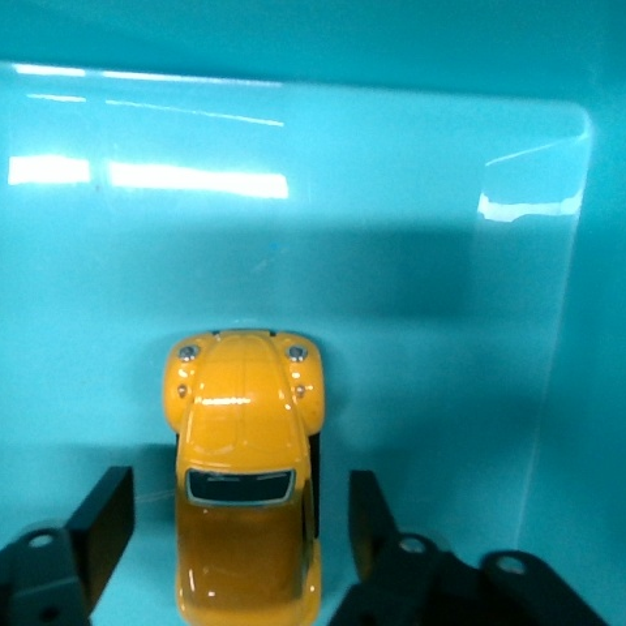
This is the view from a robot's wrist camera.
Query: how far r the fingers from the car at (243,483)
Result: The car at (243,483) lies roughly 1.3 in from the fingertips.
